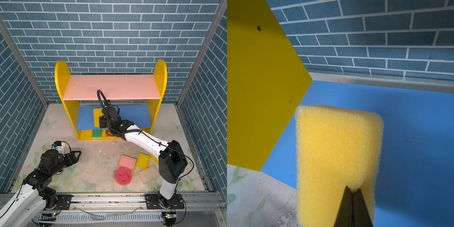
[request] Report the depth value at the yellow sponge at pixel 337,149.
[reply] 8.9 centimeters
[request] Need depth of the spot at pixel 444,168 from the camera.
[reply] 14.6 centimeters
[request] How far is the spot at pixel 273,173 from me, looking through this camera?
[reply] 21.7 centimeters
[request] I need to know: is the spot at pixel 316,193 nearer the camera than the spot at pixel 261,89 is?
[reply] Yes
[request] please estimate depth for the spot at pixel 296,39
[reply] 52.4 centimeters
